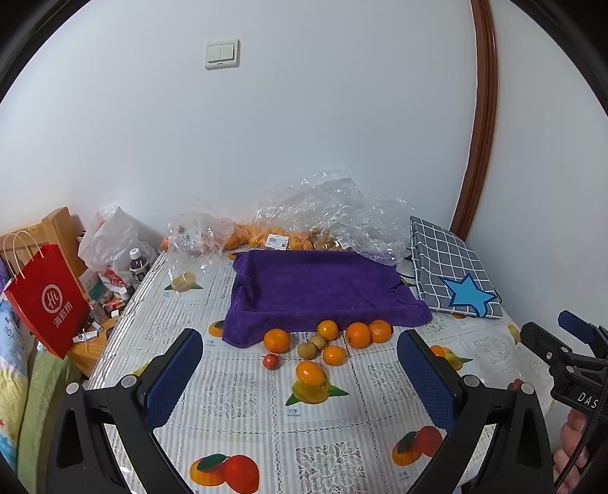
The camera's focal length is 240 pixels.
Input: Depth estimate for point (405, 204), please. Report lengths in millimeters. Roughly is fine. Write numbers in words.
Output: Five hundred fifteen millimetres
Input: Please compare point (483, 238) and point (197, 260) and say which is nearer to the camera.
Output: Point (197, 260)
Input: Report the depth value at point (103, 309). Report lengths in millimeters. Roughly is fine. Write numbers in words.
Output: Five hundred fifty-two millimetres
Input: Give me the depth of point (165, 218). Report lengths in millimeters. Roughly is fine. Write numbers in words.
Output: Six hundred fifty-four millimetres
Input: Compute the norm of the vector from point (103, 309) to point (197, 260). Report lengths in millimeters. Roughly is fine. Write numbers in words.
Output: Four hundred sixty-four millimetres
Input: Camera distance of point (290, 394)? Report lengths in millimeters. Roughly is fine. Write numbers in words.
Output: Two hundred seventy-two millimetres
